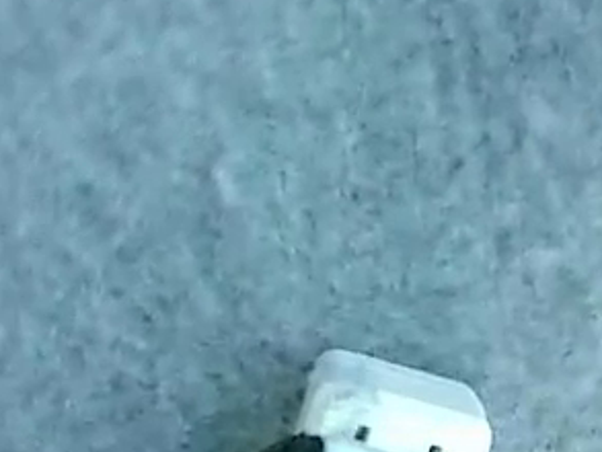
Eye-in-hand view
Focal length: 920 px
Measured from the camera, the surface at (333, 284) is 15.6 centimeters away.
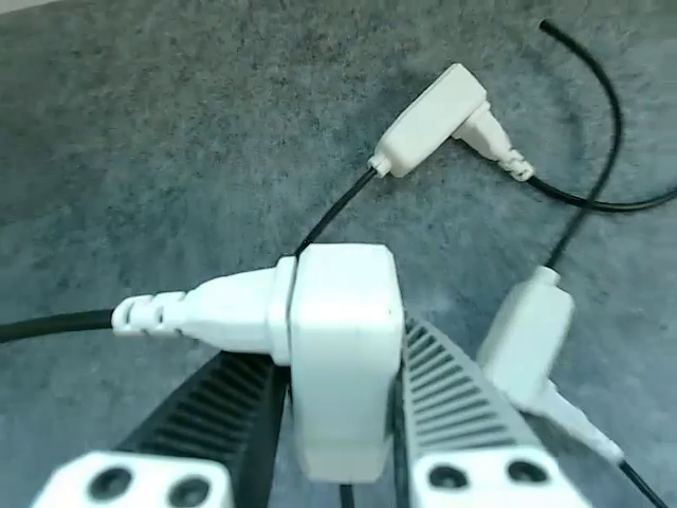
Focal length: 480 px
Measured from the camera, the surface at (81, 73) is 25.6 centimeters away.
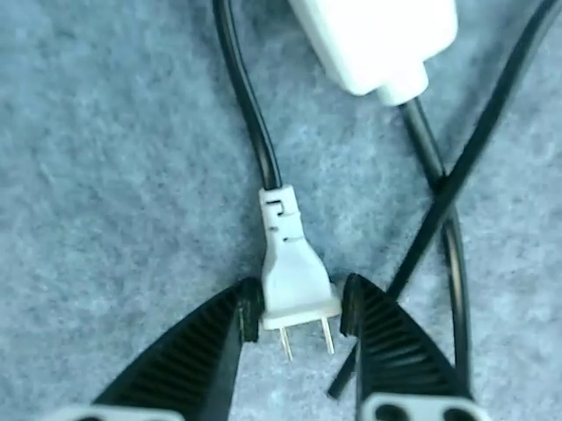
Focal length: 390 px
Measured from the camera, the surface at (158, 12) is 8.9 centimeters away.
